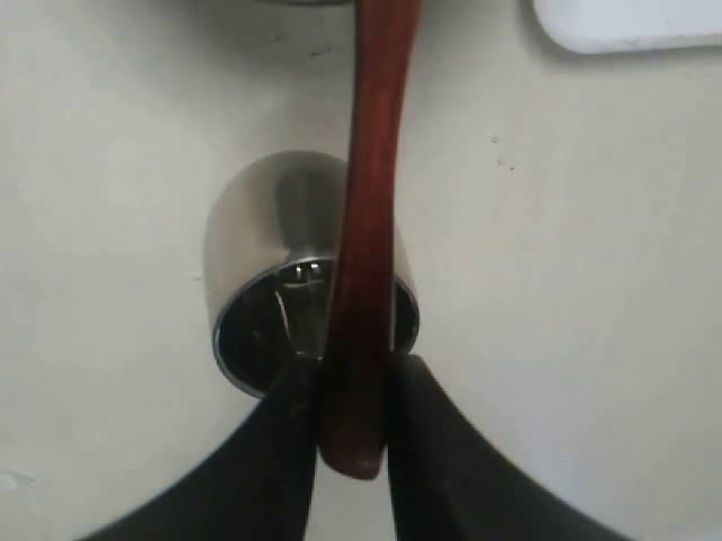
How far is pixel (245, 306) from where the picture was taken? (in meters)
About 0.164 meters
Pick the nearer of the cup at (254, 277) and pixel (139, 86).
The cup at (254, 277)
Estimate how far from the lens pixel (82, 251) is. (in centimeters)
About 22.8 centimeters
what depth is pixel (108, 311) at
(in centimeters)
About 24.8 centimeters
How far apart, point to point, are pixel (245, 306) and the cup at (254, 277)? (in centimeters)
About 1.1 centimeters
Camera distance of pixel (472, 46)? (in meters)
About 0.210 meters
